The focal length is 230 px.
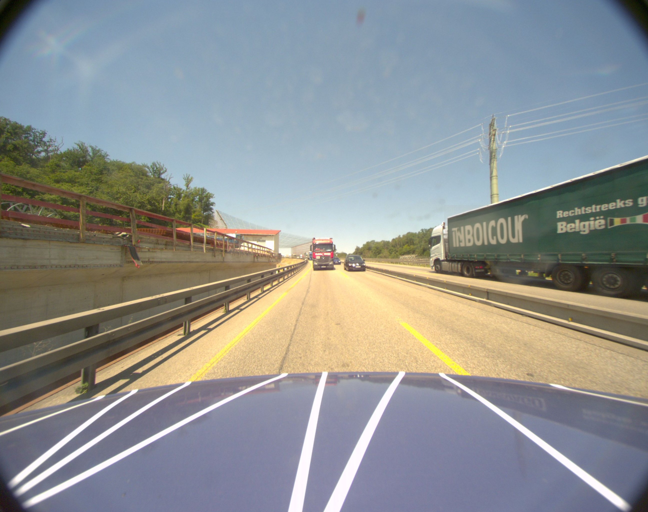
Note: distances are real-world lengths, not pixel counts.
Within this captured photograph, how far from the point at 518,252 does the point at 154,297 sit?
18582 millimetres

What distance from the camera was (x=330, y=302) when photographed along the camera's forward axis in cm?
845

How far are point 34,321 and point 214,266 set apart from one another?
1094 centimetres

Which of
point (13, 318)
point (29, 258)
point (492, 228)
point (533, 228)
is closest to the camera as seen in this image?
point (29, 258)

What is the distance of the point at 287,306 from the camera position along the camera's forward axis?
7844 millimetres

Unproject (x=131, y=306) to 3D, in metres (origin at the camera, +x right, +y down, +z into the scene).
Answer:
(-9.39, 2.34, 11.04)

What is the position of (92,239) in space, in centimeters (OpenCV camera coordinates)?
(-813, -66, 795)

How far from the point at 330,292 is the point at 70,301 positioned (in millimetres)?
9749

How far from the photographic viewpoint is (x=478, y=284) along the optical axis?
1178cm

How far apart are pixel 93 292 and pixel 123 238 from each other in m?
2.39

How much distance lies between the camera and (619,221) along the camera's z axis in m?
6.83

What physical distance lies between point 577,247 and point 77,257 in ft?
55.7

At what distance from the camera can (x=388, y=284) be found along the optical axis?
42.1 ft

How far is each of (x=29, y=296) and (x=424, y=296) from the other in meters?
13.2

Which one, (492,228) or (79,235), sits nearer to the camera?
(79,235)

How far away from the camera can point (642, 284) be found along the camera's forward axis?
6388 mm

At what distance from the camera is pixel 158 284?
12.9 m

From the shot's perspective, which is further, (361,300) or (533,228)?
(533,228)

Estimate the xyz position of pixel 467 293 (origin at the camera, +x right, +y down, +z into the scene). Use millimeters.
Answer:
(4758, 1149, 7587)

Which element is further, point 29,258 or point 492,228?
point 492,228

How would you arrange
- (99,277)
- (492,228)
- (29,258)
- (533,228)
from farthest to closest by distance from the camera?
1. (492,228)
2. (533,228)
3. (99,277)
4. (29,258)

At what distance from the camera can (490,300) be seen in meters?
6.59

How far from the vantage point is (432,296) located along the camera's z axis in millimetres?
8972
